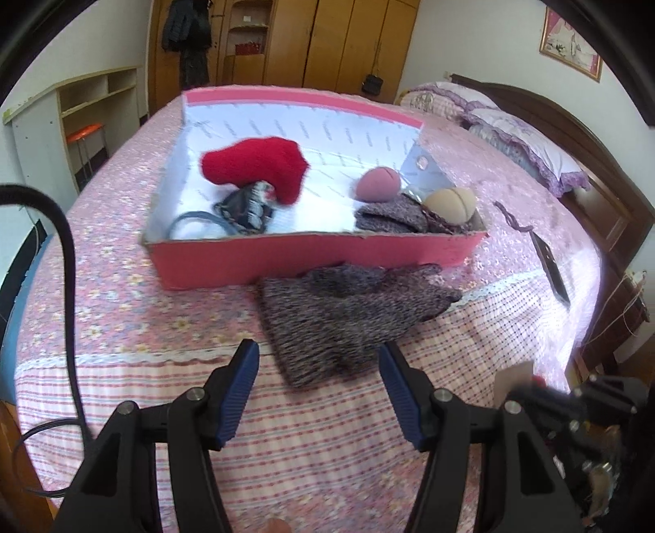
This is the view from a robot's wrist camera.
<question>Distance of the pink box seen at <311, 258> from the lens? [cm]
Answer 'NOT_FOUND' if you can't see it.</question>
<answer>15.9</answer>
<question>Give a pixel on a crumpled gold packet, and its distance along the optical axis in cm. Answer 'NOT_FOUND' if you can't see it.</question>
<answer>NOT_FOUND</answer>
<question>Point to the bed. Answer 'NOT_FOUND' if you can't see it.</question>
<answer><123, 312></answer>
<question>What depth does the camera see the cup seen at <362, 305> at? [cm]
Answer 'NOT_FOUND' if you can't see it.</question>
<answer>NOT_FOUND</answer>
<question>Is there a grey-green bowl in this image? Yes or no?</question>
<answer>no</answer>
